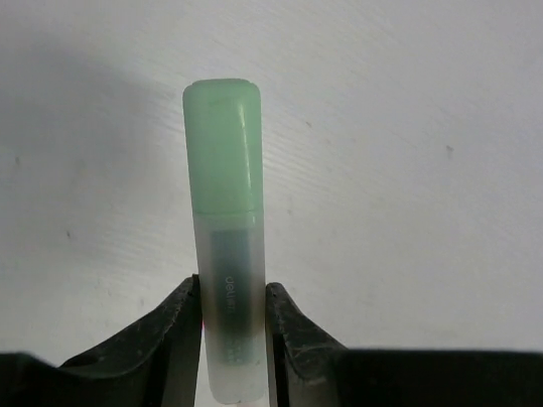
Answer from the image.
The physical width of the green highlighter comes out to 0.022 meters.
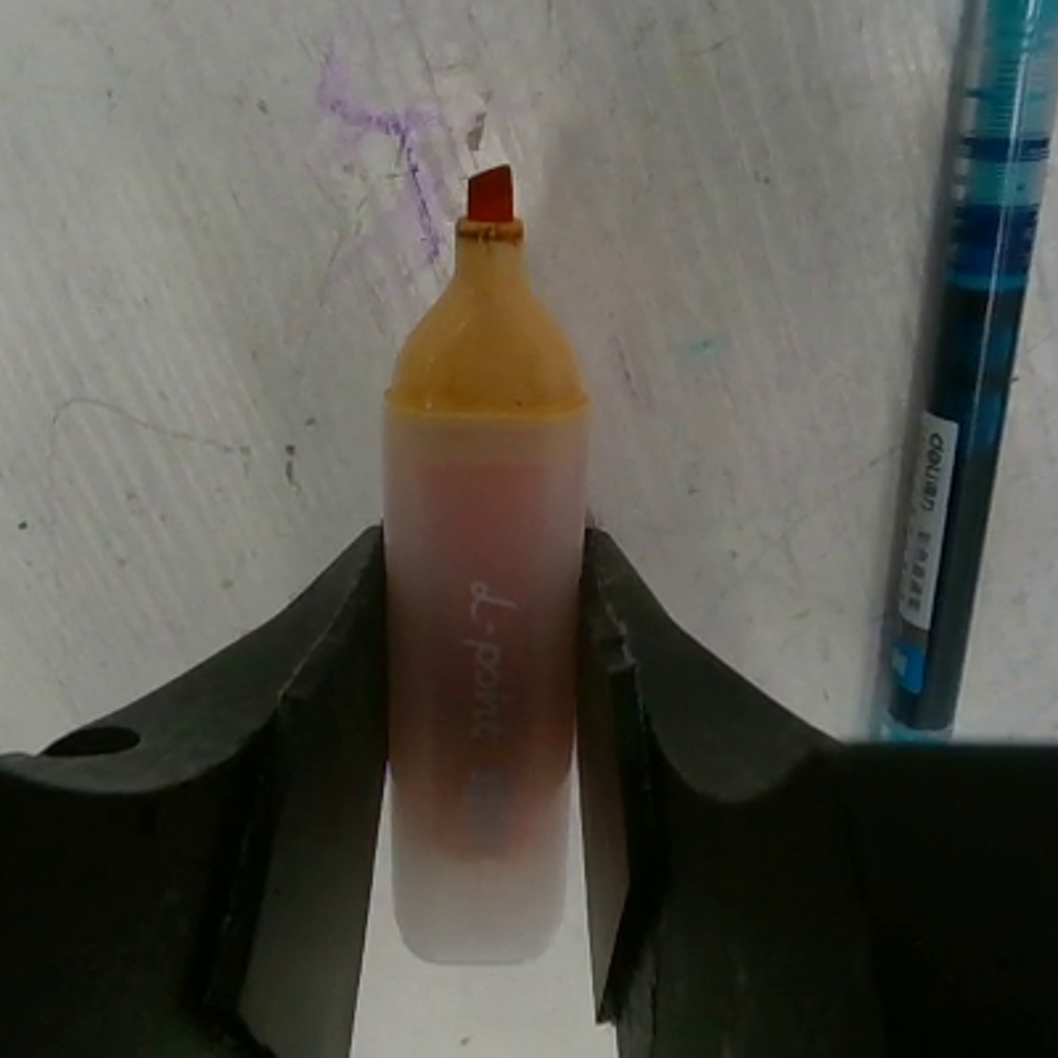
The physical width of the highlighter comes out to 0.023 meters.
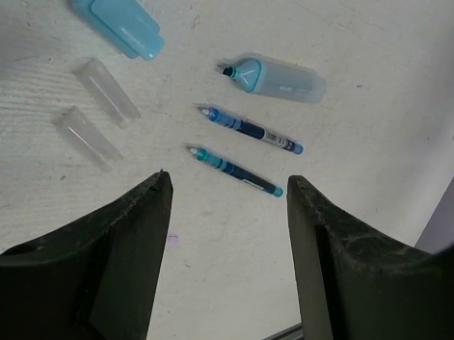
The physical width of the light blue highlighter comes out to 0.027 meters.
